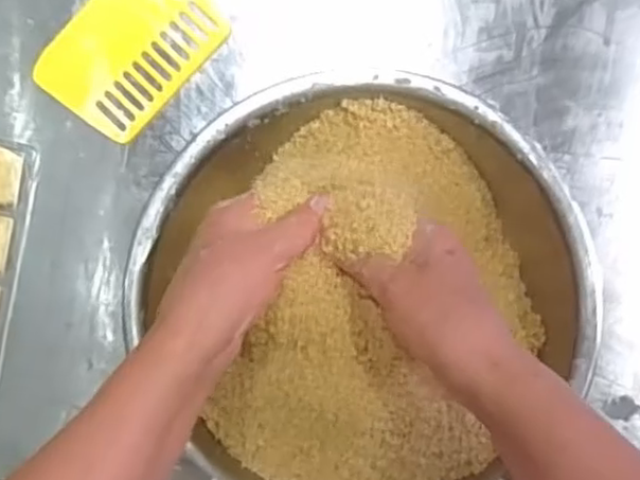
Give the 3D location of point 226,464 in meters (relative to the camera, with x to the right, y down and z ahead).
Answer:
(-0.068, 0.165, 0.518)

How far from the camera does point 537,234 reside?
52.7cm

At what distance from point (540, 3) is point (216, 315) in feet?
1.336

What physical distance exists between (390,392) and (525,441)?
12.2 cm

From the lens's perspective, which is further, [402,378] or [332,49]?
[332,49]

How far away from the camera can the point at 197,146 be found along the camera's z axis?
1.733 feet

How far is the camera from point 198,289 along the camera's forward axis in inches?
15.26

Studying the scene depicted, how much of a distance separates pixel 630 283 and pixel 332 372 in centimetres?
28.5

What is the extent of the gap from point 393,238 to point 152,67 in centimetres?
32.9

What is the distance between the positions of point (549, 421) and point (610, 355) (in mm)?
260

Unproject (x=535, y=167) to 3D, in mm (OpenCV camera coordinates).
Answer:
(150, -49, 506)

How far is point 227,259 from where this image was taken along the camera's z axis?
1.315ft

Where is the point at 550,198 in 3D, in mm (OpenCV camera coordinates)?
(160, -28, 504)

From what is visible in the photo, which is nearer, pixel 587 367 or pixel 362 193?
pixel 362 193

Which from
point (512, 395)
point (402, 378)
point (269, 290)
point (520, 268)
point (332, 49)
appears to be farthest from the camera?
point (332, 49)

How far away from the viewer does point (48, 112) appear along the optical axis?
64.1 cm

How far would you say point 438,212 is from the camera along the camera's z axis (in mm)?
560

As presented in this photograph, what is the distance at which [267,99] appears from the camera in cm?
52.5

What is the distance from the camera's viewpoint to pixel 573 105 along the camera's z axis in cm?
60.6

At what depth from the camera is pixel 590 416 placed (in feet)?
1.144

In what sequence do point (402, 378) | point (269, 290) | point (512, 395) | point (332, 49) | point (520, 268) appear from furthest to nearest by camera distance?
point (332, 49) → point (520, 268) → point (402, 378) → point (269, 290) → point (512, 395)

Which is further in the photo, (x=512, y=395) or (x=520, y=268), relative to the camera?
(x=520, y=268)

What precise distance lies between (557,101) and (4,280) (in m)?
0.500
